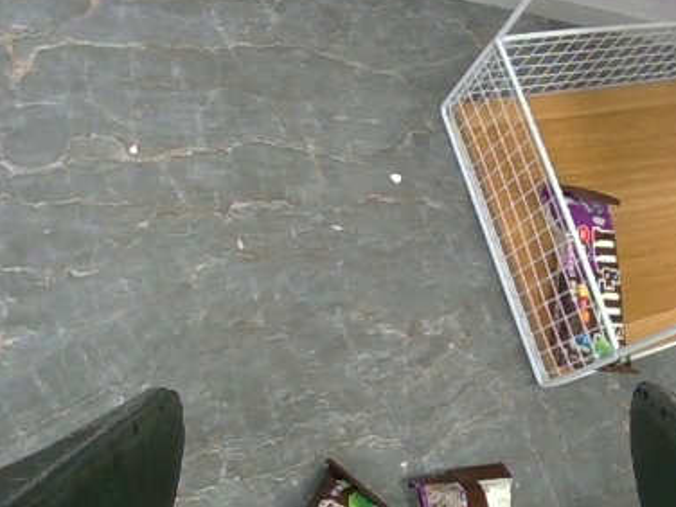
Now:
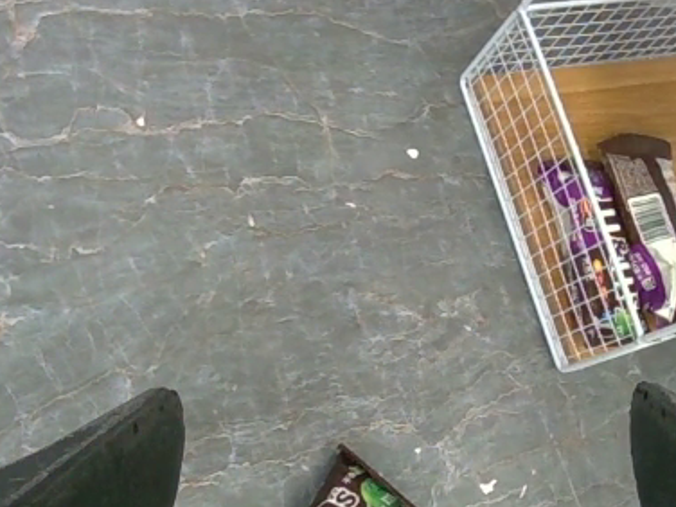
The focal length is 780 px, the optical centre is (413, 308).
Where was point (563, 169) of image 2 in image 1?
[540, 192]
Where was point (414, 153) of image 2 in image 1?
[397, 178]
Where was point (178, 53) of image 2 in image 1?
[170, 84]
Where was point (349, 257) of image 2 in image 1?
[335, 278]
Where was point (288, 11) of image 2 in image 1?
[275, 44]
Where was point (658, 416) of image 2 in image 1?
on the gripper
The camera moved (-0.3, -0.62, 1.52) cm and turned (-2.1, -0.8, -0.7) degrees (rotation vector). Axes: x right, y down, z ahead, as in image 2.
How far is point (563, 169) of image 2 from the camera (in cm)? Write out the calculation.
Same point in image 1: (540, 192)
Lens distortion: small
Without the rotation = (540, 192) rotated by (2.1, 0.8, 0.7) degrees = (554, 164)
Disparity in x = 554 − 563 = -9 px, too small to triangulate
Depth by eye ≈ 46.6 cm
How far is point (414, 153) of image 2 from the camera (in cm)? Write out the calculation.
Same point in image 1: (397, 178)
Lens distortion: small
Without the rotation = (397, 178) rotated by (2.1, 0.8, 0.7) degrees = (410, 148)
Disparity in y = 148 − 153 = -5 px, too small to triangulate
Depth by eye ≈ 47.7 cm
